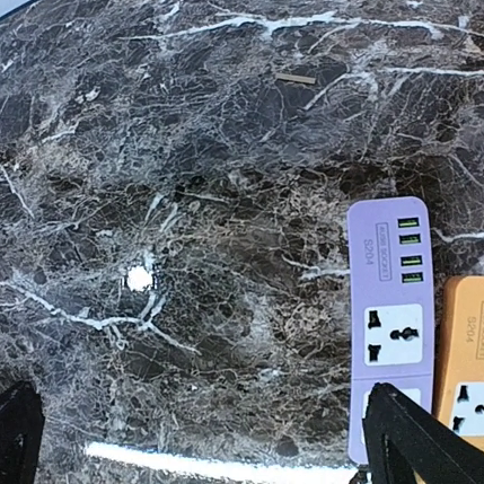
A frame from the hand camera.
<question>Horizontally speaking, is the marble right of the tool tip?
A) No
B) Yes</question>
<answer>A) No</answer>
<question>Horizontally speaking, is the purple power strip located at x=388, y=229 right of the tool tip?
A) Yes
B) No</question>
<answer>A) Yes</answer>
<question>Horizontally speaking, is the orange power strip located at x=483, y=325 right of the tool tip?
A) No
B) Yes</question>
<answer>B) Yes</answer>
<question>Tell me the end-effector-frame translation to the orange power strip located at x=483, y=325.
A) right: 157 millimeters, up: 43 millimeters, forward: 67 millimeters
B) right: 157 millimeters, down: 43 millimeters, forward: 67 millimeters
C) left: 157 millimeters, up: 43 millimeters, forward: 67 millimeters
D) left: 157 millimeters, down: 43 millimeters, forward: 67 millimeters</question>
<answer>B) right: 157 millimeters, down: 43 millimeters, forward: 67 millimeters</answer>
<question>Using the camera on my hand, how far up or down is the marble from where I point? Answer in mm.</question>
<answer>up: 13 millimeters</answer>
